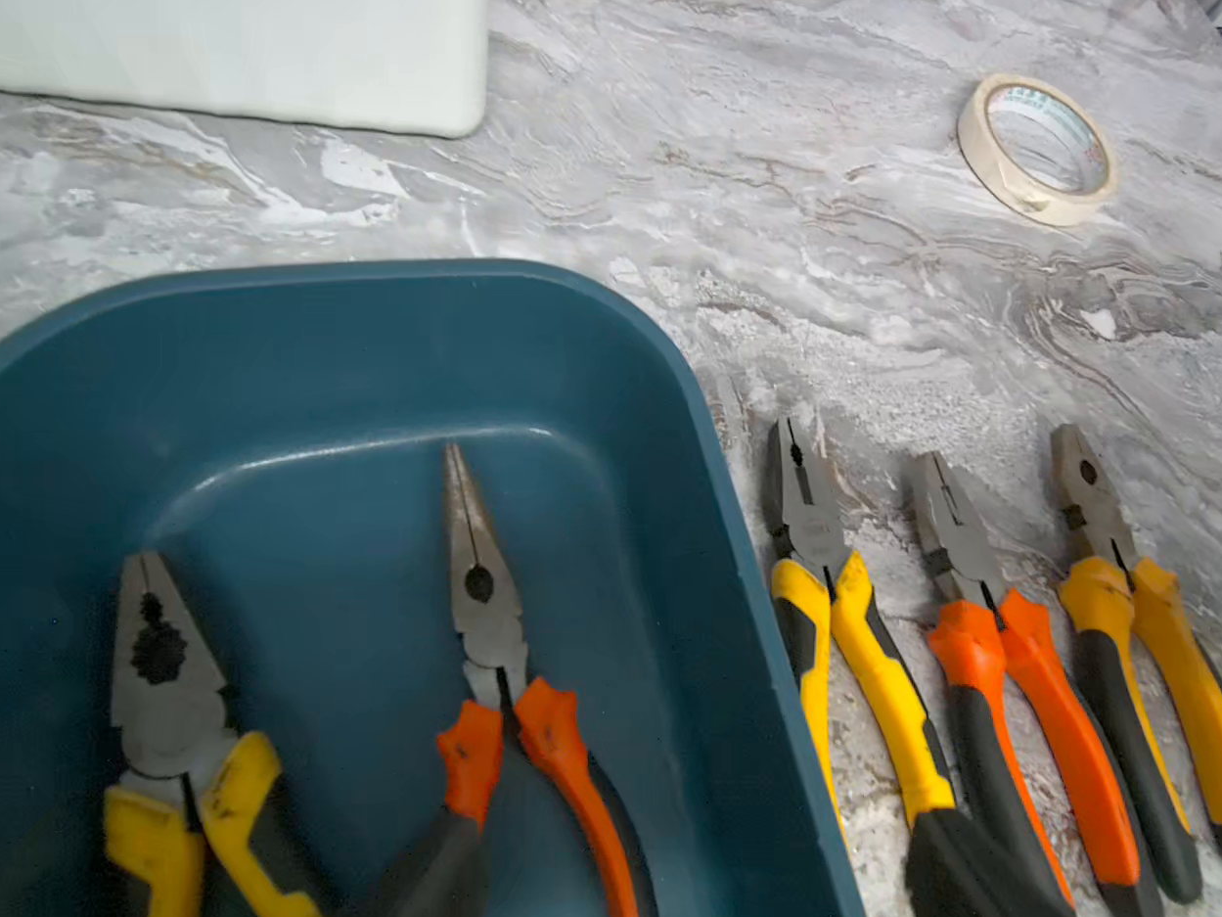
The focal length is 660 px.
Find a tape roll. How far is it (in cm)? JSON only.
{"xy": [1034, 146], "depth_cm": 38.5}
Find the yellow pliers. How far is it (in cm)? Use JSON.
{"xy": [199, 791], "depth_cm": 15.3}
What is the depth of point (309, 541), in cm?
19.3
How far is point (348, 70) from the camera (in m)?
0.23
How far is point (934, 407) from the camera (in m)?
0.29
